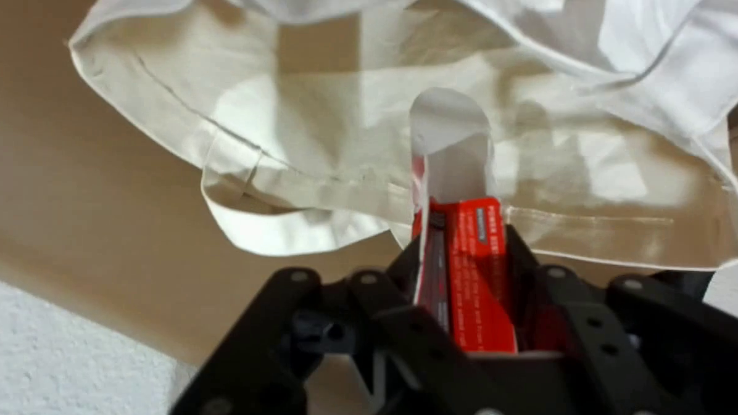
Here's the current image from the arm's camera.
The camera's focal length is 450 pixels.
How far away does the box near (480, 266) sit from the point where this was shot? -> About 144 mm
Camera distance of the open bag near (248, 112)? -> About 299 mm
Do you think the spot at pixel (286, 160) or the spot at pixel (451, 126) is closer to the camera? -> The spot at pixel (451, 126)
Work out how much farther the spot at pixel (102, 100) lies from the camera than the spot at pixel (663, 191) does. -> About 69 mm
